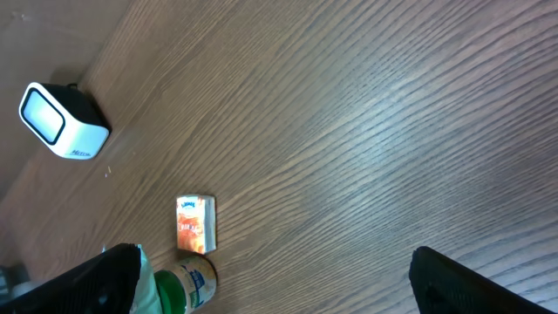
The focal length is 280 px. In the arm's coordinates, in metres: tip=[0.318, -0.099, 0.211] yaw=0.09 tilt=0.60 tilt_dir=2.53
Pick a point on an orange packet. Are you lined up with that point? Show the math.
Orange packet: at (194, 205)
Spot straight below the gripper: (377, 180)
Error right in the image ≈ -0.230 m
Error up in the image ≈ -0.048 m
Image right, in the arm's axes = (cos(yaw), sin(yaw)) = (cos(0.09), sin(0.09)) = (0.996, 0.090)
Image up, in the arm's axes = (-sin(yaw), cos(yaw)) = (-0.090, 0.996)
Move = error right × image right + error up × image up = -0.230 × (0.996, 0.090) + (-0.048) × (-0.090, 0.996) = (-0.225, -0.069) m
Goal = tip + move = (0.318, -0.099) + (-0.225, -0.069) = (0.093, -0.168) m
Length of the move = √((-0.225)² + (-0.069)²) = 0.235 m
Lined up (within 0.02 m)? 0.235 ≥ 0.02, so no
